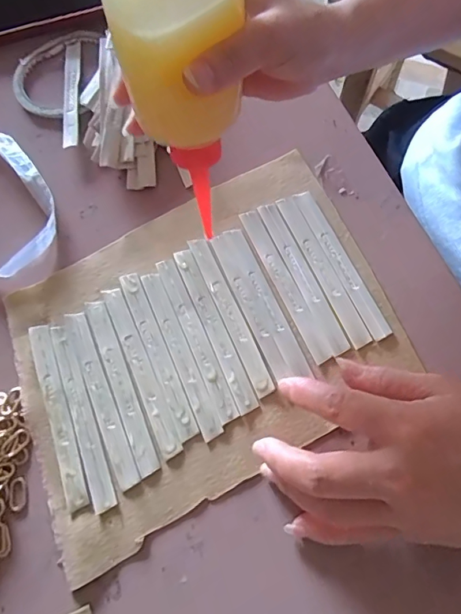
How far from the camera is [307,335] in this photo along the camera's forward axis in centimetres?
30.4

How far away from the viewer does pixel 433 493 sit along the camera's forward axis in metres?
0.235

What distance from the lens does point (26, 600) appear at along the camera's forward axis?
307 mm

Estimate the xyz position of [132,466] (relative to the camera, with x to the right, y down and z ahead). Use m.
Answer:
(-0.056, 0.091, 0.307)

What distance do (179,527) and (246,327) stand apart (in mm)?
119

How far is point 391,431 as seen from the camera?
235 millimetres

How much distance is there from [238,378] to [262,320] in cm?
3.9

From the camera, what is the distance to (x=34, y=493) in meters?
0.317

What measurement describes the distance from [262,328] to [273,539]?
0.386 ft

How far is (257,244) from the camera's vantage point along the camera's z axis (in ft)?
1.055

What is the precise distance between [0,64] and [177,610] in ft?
1.412

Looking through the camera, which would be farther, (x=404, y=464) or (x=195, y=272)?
(x=195, y=272)

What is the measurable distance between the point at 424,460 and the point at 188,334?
160mm

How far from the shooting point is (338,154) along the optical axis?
1.071 ft

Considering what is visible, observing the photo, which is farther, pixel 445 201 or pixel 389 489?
pixel 445 201

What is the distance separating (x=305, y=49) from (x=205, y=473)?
253mm

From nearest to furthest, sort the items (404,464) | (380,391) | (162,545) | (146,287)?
1. (404,464)
2. (380,391)
3. (162,545)
4. (146,287)

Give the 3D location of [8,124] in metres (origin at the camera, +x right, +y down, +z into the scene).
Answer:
(-0.182, -0.153, 0.376)

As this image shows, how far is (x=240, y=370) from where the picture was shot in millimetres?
307

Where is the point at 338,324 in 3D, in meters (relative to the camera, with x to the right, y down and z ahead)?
(0.072, 0.009, 0.301)

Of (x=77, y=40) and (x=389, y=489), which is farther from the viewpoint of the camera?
(x=77, y=40)

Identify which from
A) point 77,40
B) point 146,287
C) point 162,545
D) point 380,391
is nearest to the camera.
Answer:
point 380,391

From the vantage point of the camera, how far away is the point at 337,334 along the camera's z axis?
300mm
